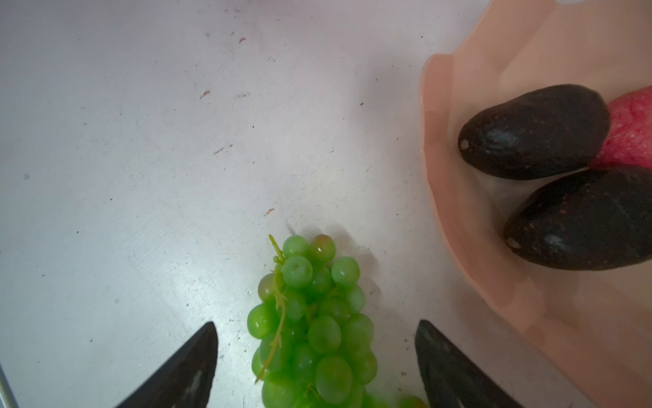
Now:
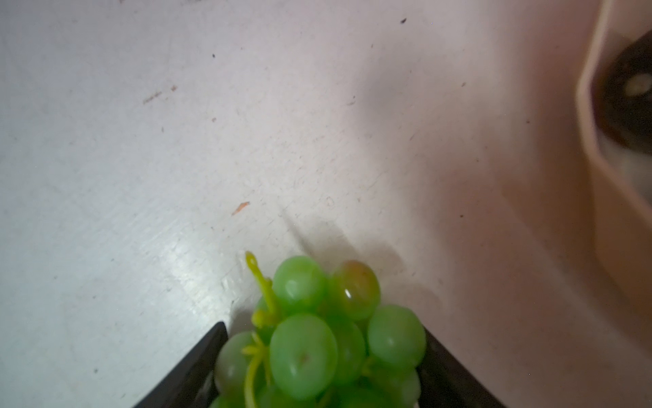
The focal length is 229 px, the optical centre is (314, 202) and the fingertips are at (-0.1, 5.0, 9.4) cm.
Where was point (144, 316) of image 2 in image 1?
[215, 273]
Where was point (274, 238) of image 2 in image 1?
[288, 228]
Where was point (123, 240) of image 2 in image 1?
[203, 231]
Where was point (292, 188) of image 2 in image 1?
[298, 200]
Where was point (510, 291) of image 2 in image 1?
[426, 257]
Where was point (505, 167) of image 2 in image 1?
[422, 186]
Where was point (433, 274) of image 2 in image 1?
[380, 248]
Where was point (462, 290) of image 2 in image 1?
[397, 257]
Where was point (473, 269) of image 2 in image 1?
[404, 245]
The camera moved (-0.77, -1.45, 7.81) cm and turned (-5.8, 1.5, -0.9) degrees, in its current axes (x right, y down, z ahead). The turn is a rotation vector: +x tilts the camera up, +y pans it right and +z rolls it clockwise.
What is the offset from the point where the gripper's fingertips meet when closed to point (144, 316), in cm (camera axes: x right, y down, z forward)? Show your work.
Match in image 1: (215, 273)
Lens distortion: small
With the camera's turn undone = (215, 273) rotated by (5.8, -1.5, 0.9) degrees = (210, 247)
Shift in y = 247 - 316 = -69 px
Pixels from centre = 247 - 202 = 45 px
Depth = (focal length · move down - pixels from centre · move ahead) / shift = (229 · (-1.45) - 45 · 7.81) / (-69) = (-332.05 - 351.45) / (-69) = -683.5 / (-69) = 9.9 cm
Right of the camera ≈ -7.4 cm
Down from the camera ≈ 4.6 cm
Offset = (right, down, depth) - fingertips = (-7.4, 4.6, 9.9) - (-0.1, 5.0, 9.4) = (-7.3, -0.4, 0.5) cm
Would the fingertips close on that exact spot? no
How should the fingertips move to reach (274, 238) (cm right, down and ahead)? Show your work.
Match in image 1: (288, 228)
Lens distortion: small
With the camera's turn undone = (288, 228) rotated by (5.8, -1.5, 0.9) degrees = (282, 204)
Shift in y = 204 - 238 = -34 px
Pixels from centre = 204 - 202 = 2 px
Depth = (focal length · move down - pixels from centre · move ahead) / shift = (229 · (-1.45) - 2 · 7.81) / (-34) = (-332.05 - 15.62) / (-34) = -347.67 / (-34) = 10.2 cm
Right of the camera = (x - centre x) · depth / focal length = (274 - 314) · 10.2 / 229 = -1.8 cm
Down from the camera = (y - centre y) · depth / focal length = (238 - 202) · 10.2 / 229 = 1.6 cm
Offset = (right, down, depth) - fingertips = (-1.8, 1.6, 10.2) - (-0.1, 5.0, 9.4) = (-1.7, -3.4, 0.8) cm
Would the fingertips close on that exact spot? no
